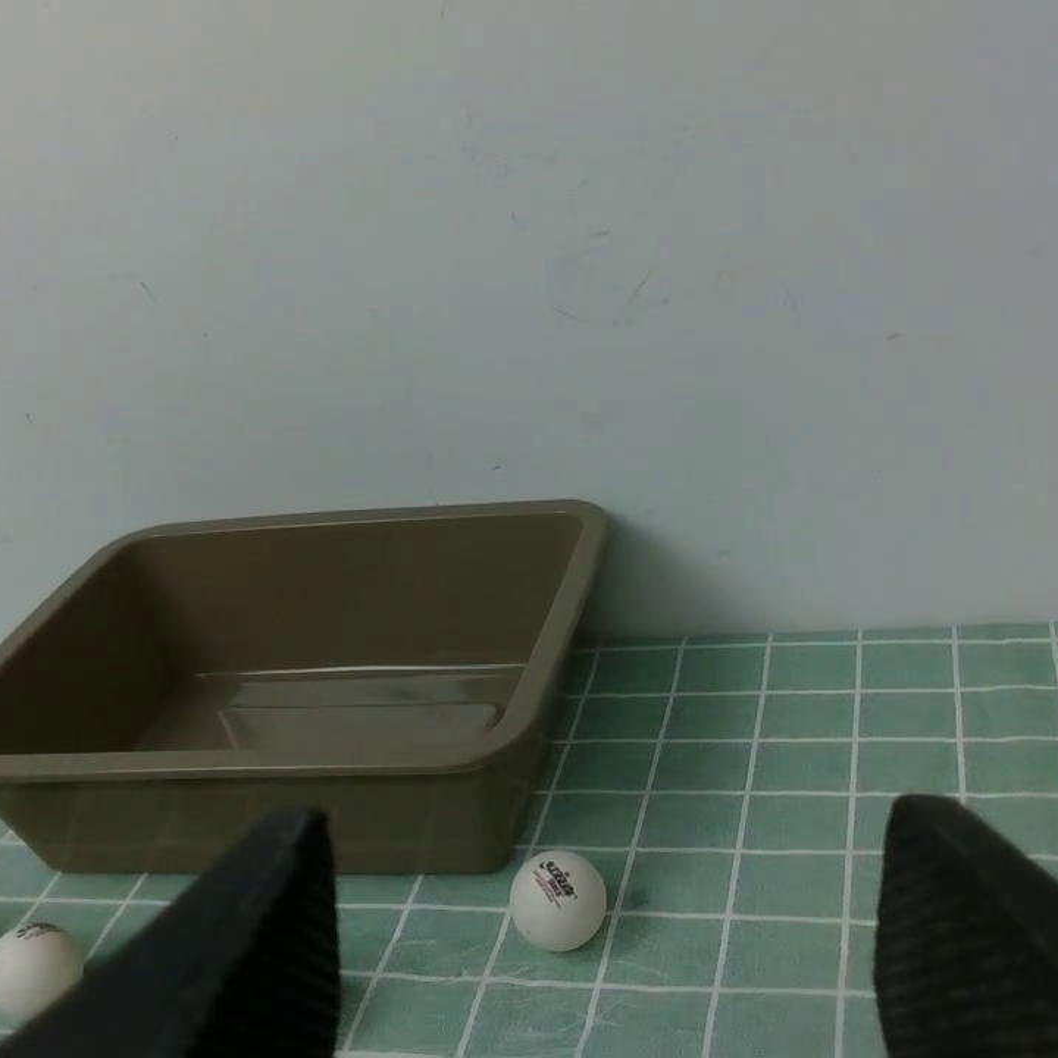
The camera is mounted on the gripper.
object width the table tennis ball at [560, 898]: 3.9 centimetres
